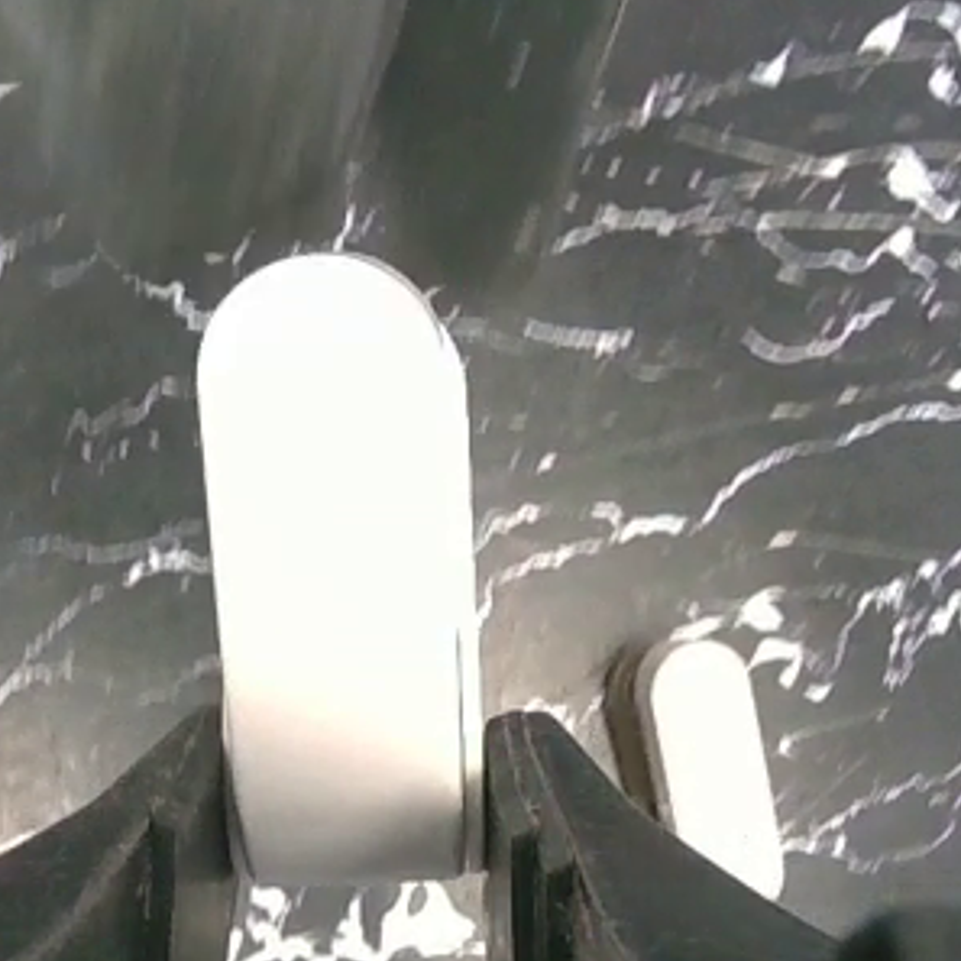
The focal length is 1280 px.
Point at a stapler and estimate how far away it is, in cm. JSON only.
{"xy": [344, 561], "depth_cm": 11.6}
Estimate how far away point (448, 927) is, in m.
0.307
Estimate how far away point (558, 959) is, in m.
0.095
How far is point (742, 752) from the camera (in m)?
0.279
